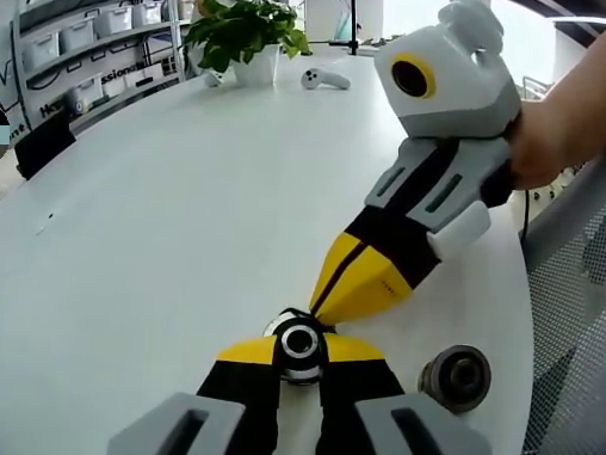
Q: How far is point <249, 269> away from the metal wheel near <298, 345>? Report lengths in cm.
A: 7.8 centimeters.
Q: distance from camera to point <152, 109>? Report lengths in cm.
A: 62.1 centimeters.
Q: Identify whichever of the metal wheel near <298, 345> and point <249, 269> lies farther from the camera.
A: Point <249, 269>.
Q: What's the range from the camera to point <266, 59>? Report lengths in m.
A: 0.608 meters.
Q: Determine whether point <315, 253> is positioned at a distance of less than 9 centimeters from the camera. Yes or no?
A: No.
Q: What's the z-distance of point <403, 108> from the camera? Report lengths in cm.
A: 12.9 centimeters.
